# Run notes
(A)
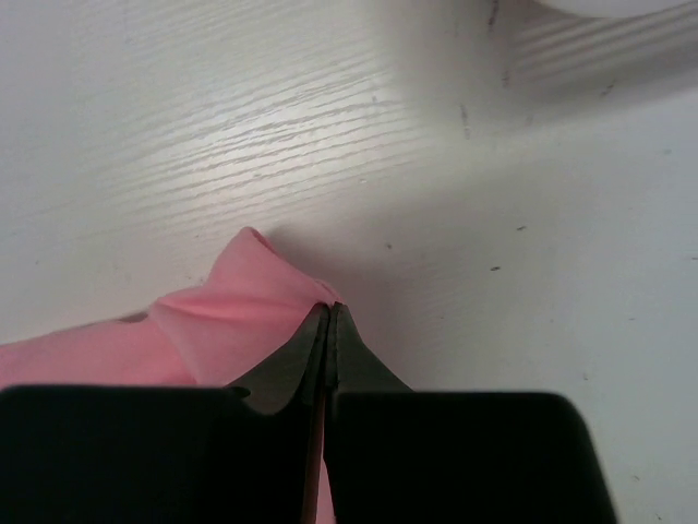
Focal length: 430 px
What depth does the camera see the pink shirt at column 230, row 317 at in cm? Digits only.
19.3
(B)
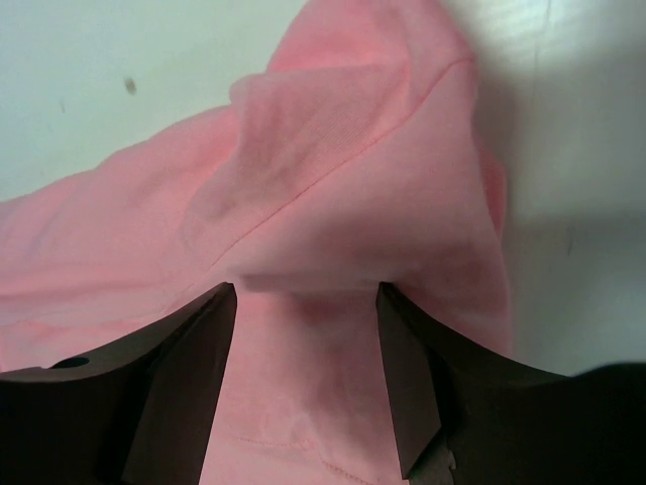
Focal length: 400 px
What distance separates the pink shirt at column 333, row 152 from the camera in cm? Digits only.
13.2
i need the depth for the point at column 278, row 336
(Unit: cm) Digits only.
16.7
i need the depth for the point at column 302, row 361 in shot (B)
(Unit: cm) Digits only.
16.5
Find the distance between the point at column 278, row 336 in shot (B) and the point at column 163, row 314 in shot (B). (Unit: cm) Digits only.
6.5
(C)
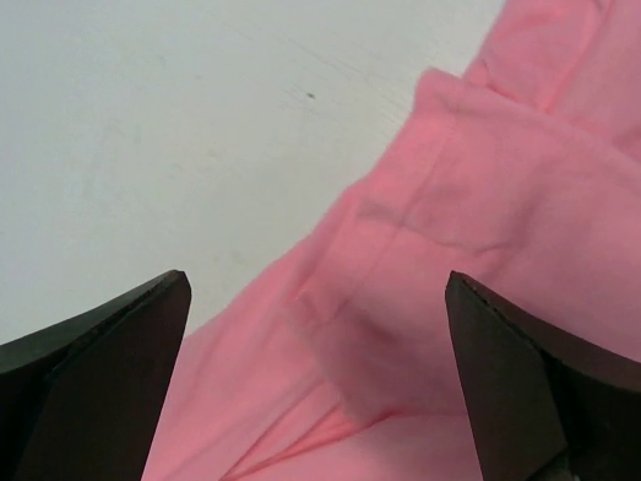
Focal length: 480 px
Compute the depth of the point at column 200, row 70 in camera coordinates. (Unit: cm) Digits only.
30.9
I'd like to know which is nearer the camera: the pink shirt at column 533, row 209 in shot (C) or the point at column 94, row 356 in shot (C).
point at column 94, row 356 in shot (C)
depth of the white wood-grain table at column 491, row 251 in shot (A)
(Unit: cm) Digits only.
20.0
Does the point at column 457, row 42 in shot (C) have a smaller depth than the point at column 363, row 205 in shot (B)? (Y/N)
N
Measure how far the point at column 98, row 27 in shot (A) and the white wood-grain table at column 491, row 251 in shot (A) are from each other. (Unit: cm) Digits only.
20.0
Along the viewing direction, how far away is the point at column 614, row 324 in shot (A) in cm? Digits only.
20.7
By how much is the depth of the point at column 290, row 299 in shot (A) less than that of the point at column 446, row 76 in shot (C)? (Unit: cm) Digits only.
4.8
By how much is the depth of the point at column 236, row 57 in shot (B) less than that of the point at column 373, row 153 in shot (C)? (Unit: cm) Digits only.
10.8
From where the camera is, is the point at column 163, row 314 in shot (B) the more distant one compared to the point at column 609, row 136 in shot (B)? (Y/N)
Y
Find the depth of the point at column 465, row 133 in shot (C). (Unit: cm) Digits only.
23.0
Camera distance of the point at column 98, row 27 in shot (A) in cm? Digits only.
18.1
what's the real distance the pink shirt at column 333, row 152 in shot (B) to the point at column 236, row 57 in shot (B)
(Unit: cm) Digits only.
5.4
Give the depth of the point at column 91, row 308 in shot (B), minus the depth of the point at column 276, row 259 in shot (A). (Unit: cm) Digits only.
3.0
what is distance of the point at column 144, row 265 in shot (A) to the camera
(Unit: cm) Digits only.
20.1
